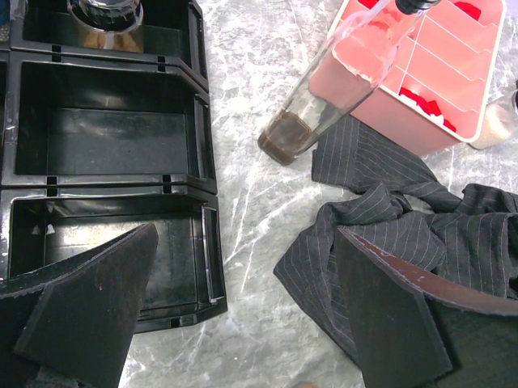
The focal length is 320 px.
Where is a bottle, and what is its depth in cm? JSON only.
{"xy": [353, 62], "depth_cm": 23.2}
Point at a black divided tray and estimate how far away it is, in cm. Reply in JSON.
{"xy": [42, 23], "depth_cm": 32.5}
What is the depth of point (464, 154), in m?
0.508
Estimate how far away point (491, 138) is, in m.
0.489
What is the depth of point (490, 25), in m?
0.488
